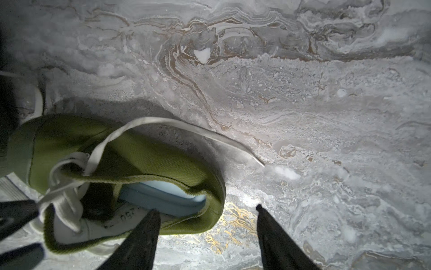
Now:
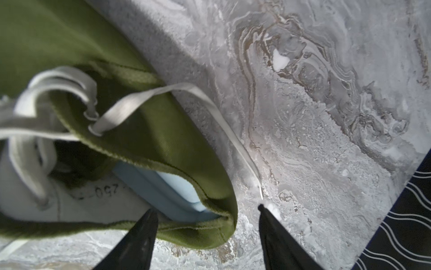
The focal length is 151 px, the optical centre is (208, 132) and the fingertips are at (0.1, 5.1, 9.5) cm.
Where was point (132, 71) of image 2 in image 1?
[102, 133]
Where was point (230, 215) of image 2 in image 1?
[208, 191]
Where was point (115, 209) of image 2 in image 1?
[133, 225]
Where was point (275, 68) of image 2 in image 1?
[203, 62]
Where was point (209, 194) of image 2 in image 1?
[189, 184]
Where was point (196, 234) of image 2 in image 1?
[199, 220]
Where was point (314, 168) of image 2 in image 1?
[299, 110]
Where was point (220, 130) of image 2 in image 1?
[191, 133]
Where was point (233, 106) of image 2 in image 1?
[189, 110]
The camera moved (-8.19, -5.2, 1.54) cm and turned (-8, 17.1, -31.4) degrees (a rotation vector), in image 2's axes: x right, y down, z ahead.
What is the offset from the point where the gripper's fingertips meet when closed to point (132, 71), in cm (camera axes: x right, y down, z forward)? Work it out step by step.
Match in image 1: (102, 133)
Lens distortion: small
Without the rotation = (102, 133) rotated by (8, -17.1, 31.4) degrees = (39, 18)
Shift in x = 39 − 132 = -93 px
Pixels from centre = 39 − 208 = -169 px
Depth = (focal length × move right − pixels from centre × move ahead) ÷ shift = (151 × (-8.19) − (-169) × 1.54) ÷ (-93) = (-1236.69 − (-260.26)) ÷ (-93) = -976.43 ÷ (-93) = 10.5 cm
Right of the camera ≈ -5.3 cm
Down from the camera ≈ -3.9 cm
Offset = (right, down, depth) − fingertips = (-5.3, -3.9, 10.5) − (0.1, 5.1, 9.5) = (-5.4, -9.0, 1.0) cm
Between the fingers? no
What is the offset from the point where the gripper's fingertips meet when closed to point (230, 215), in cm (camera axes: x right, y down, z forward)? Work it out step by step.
Match in image 1: (208, 191)
Lens distortion: small
Without the rotation = (208, 191) rotated by (8, -17.1, 31.4) degrees = (138, 151)
Shift in x = 138 − 230 = -92 px
Pixels from centre = 138 − 208 = -70 px
Depth = (focal length × move right − pixels from centre × move ahead) ÷ shift = (151 × (-8.19) − (-70) × 1.54) ÷ (-92) = (-1236.69 − (-107.8)) ÷ (-92) = -1128.89 ÷ (-92) = 12.3 cm
Right of the camera ≈ 1.8 cm
Down from the camera ≈ 6.3 cm
Offset = (right, down, depth) − fingertips = (1.8, 6.3, 12.3) − (0.1, 5.1, 9.5) = (1.7, 1.2, 2.8) cm
Between the fingers? no
